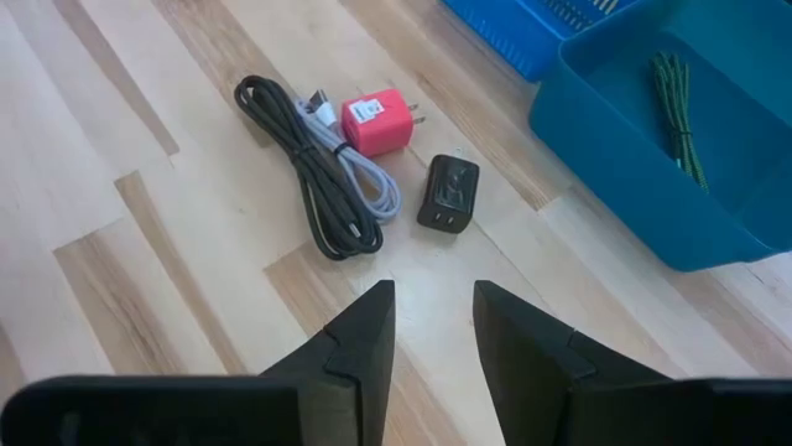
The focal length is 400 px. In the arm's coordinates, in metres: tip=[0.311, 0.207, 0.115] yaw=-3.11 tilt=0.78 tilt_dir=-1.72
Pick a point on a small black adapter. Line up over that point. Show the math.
Small black adapter: at (452, 183)
Where the gripper would land: (374, 350)
Error right in the picture ≈ 0.042 m
Error up in the picture ≈ 0.098 m
Picture right, in the arm's axes = (cos(yaw), sin(yaw)) = (cos(-3.11), sin(-3.11)) = (-1.000, -0.032)
Picture up, in the arm's axes = (-sin(yaw), cos(yaw)) = (0.032, -1.000)
Move = error right * picture right + error up * picture up = 0.042 * (-1.000, -0.032) + 0.098 * (0.032, -1.000) = (-0.039, -0.099) m
Target = tip + move = (0.311, 0.207) + (-0.039, -0.099) = (0.272, 0.108) m
Distance to move = sqrt((-0.039)^2 + (-0.099)^2) = 0.106 m
Lined up before moving (within 0.02 m)? 0.106 >= 0.02, so no
